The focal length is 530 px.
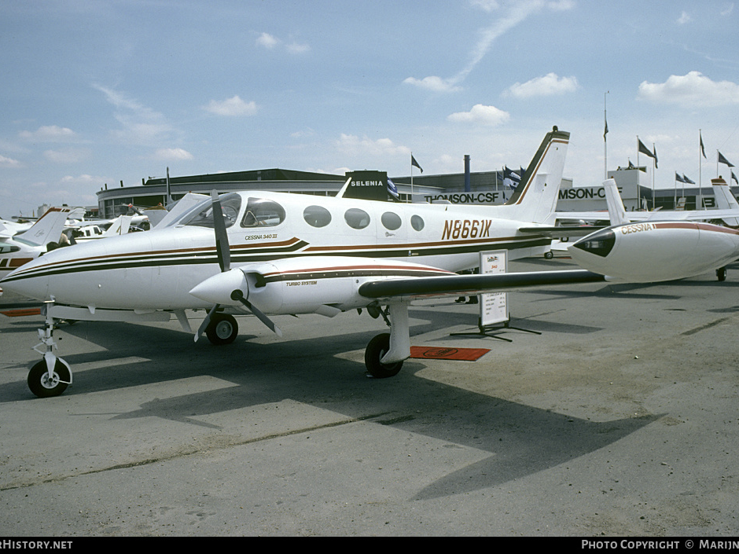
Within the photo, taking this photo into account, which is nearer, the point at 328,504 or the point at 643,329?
the point at 328,504

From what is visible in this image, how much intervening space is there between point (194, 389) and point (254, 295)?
193 cm

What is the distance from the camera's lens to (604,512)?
3.95m

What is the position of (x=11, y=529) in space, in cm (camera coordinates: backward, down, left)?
(-391, 184, 261)

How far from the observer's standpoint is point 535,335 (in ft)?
36.7

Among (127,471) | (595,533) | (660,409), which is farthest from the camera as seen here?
(660,409)

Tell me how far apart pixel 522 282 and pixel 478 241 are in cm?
543

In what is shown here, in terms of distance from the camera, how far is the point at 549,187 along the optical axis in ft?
45.2

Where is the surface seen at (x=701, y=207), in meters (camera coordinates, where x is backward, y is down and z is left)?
(-60.83, -8.15, -38.70)

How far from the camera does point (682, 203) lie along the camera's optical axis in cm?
5620

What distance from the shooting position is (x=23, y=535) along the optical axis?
3814mm

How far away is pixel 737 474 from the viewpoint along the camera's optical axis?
4516 millimetres

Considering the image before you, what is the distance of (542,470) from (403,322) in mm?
3607

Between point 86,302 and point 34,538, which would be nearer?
point 34,538

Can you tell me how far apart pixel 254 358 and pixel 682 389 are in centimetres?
693

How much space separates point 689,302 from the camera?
594 inches

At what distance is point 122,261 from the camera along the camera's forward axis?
7.92 meters

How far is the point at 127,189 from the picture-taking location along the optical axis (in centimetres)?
7705

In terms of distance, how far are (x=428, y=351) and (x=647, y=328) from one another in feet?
17.1

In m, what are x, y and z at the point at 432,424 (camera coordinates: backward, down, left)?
(-6.08, 1.70, -0.73)

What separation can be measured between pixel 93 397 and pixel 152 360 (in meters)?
2.39

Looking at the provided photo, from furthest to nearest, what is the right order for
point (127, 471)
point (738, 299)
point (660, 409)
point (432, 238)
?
point (738, 299), point (432, 238), point (660, 409), point (127, 471)

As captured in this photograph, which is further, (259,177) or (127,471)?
(259,177)
